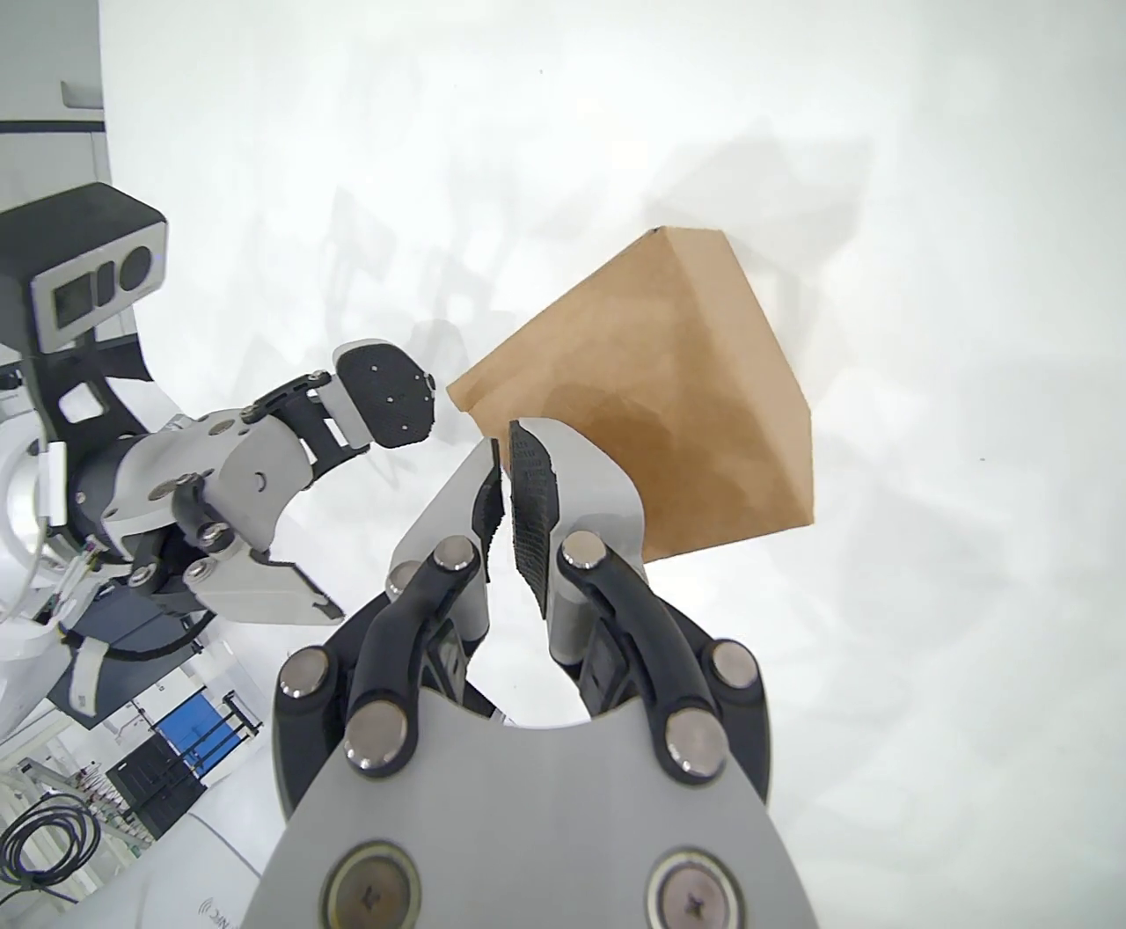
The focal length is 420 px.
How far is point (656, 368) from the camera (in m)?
0.117
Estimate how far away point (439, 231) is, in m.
0.217
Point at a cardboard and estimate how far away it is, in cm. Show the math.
Pixel: (662, 359)
Endpoints: (569, 292), (751, 537)
Size in pixels = √((751 − 569)² + (537 − 292)²) = 305 px
True size ≈ 9.0 cm
Depth = focal length × true size ÷ size in pixels = 420 × 9.0 ÷ 305 = 12.4 cm
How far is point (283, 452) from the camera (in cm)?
19.1
